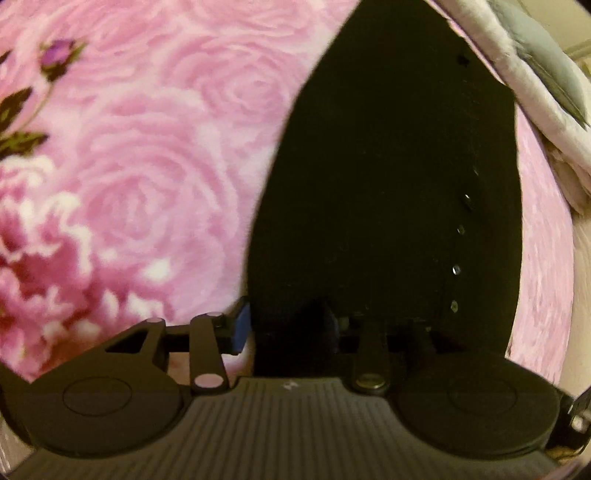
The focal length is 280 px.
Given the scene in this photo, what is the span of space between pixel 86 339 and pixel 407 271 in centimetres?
21.9

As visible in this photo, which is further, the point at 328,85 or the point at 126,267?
the point at 328,85

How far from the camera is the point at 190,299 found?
5.64 inches

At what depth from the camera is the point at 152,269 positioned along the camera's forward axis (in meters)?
0.136

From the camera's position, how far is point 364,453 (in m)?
0.038

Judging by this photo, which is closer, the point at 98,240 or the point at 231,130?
the point at 98,240

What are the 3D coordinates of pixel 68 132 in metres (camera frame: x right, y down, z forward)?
(-0.136, -0.063, 0.119)

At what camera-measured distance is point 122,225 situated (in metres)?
0.131

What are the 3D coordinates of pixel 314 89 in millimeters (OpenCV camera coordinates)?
(20, -116, 198)

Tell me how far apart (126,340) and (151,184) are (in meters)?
0.096

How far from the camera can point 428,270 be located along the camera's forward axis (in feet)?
0.676

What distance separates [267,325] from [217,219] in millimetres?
68

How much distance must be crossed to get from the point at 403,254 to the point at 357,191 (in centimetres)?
6.1

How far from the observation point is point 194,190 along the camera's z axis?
15.3cm

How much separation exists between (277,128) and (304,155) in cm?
2.8

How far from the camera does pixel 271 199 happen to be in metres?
0.171

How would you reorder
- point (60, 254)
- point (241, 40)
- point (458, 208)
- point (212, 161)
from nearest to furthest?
point (60, 254) → point (212, 161) → point (241, 40) → point (458, 208)

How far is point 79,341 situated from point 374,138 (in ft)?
0.809

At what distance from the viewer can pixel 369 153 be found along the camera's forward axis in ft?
0.651

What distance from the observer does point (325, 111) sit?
0.633 ft

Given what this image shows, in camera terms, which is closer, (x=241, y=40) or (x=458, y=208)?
(x=241, y=40)

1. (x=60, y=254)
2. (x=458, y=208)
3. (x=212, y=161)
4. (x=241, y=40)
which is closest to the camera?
(x=60, y=254)

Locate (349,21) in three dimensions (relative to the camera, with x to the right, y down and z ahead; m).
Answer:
(0.070, -0.248, 0.244)
